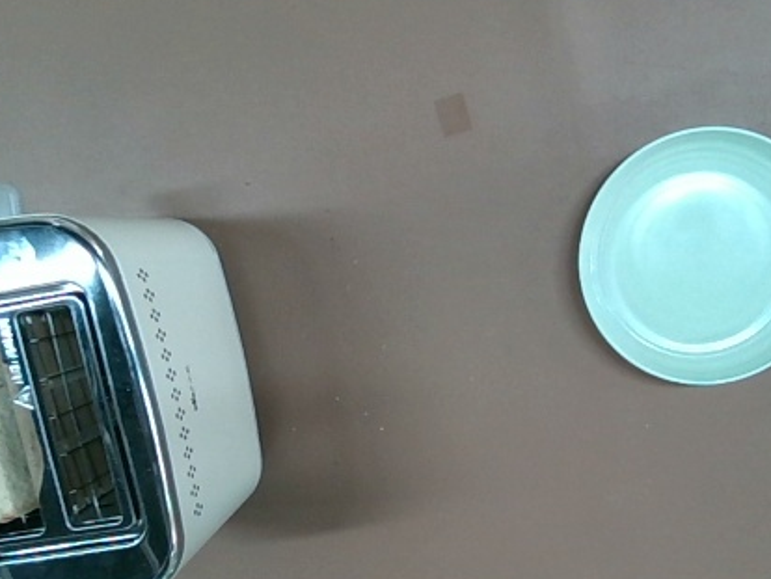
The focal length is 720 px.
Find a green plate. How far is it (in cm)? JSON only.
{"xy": [708, 255], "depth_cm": 57.1}
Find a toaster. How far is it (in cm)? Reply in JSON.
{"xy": [77, 404], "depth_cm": 44.6}
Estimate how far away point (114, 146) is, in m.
0.590
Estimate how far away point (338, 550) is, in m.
0.634
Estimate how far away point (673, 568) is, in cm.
61.9
